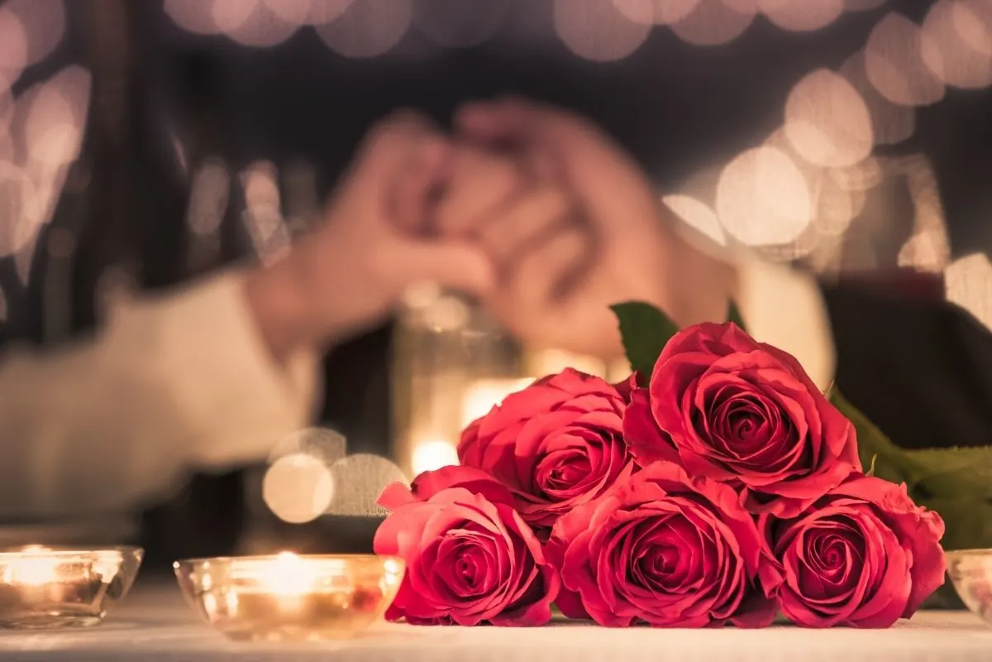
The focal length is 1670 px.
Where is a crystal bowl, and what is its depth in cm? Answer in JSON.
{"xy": [291, 595], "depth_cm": 49.8}
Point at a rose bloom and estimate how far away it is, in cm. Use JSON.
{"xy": [742, 419], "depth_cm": 51.4}
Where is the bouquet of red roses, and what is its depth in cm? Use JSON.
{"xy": [665, 501], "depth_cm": 51.5}
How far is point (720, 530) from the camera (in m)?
0.511
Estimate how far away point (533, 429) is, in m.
0.539
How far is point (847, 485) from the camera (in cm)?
51.8
